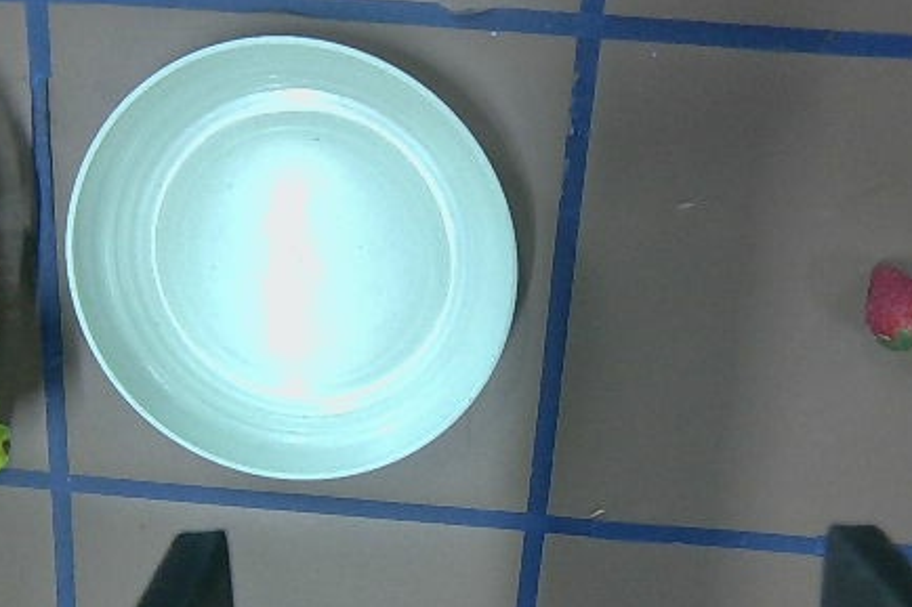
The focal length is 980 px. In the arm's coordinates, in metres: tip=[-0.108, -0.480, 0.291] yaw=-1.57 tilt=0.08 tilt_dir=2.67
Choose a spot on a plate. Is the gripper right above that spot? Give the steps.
Plate: at (291, 244)
Spot straight below the gripper: (517, 218)
Error right in the picture: about -0.101 m
Error up in the picture: about -0.010 m
Picture right, in the arm's axes = (cos(yaw), sin(yaw)) = (cos(-1.57), sin(-1.57)) = (0.001, -1.000)
Picture up, in the arm's axes = (-sin(yaw), cos(yaw)) = (1.000, 0.001)
Move = error right * picture right + error up * picture up = -0.101 * (0.001, -1.000) + (-0.010) * (1.000, 0.001) = (-0.010, 0.101) m
Target = tip + move = (-0.108, -0.480) + (-0.010, 0.101) = (-0.118, -0.379) m
Length of the move = sqrt((-0.010)^2 + 0.101^2) = 0.101 m
Lined up (within 0.02 m)? 0.101 >= 0.02, so no
